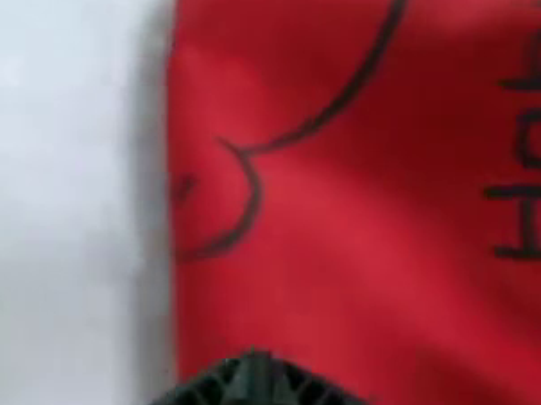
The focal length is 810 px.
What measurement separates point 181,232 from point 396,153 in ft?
0.158

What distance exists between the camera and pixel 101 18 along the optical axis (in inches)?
7.05

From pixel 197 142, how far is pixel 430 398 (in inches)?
2.81

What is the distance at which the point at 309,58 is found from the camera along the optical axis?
174 millimetres

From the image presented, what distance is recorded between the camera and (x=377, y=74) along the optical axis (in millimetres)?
173

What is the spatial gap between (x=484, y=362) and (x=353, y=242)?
0.037 meters

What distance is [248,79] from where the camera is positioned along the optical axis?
17.5 cm

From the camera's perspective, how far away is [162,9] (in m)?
0.181

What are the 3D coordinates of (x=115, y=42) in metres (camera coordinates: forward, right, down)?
(0.178, -0.033, -0.034)

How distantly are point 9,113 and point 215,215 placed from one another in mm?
48

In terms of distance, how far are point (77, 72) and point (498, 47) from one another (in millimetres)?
90

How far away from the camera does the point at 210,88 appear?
174 millimetres

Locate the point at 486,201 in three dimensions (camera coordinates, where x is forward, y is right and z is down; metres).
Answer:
(0.170, 0.046, 0.000)

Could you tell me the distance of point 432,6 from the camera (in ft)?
0.572

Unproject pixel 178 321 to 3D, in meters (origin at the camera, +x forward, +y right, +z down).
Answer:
(0.164, -0.019, 0.024)

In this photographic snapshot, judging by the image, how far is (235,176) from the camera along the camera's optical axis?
0.552 feet

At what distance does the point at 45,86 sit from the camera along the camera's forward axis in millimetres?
175

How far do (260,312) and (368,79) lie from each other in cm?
5.5
